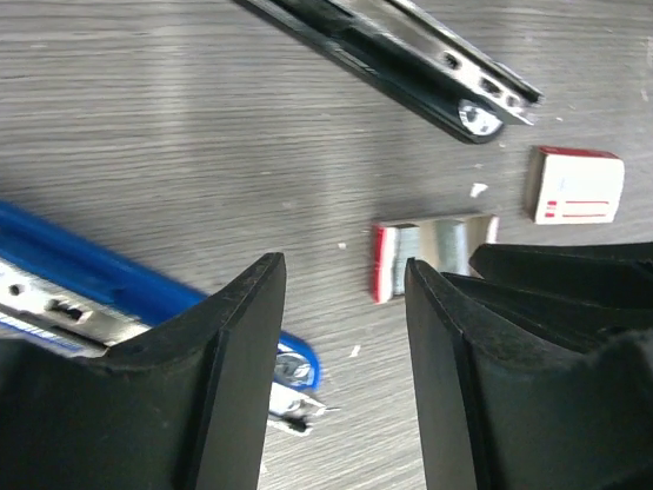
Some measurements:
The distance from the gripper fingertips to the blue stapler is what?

9.0 cm.

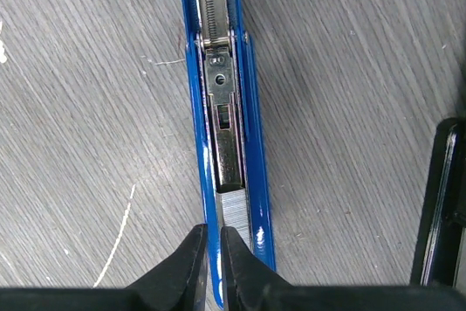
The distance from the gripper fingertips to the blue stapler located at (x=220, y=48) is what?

7.7 cm.

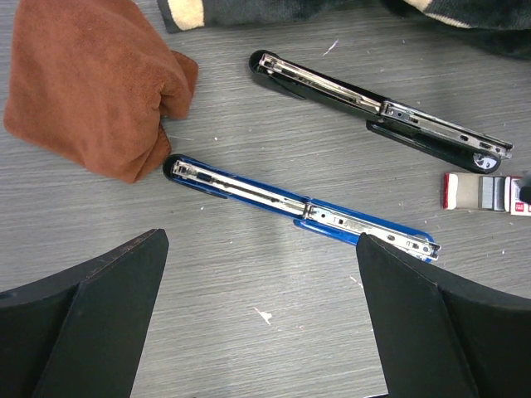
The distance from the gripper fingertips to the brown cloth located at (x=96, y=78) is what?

20.0 cm.

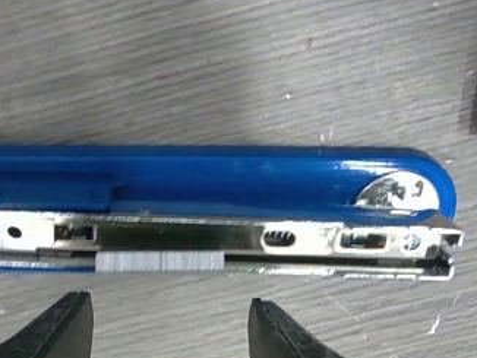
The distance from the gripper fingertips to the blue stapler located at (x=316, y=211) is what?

5.1 cm.

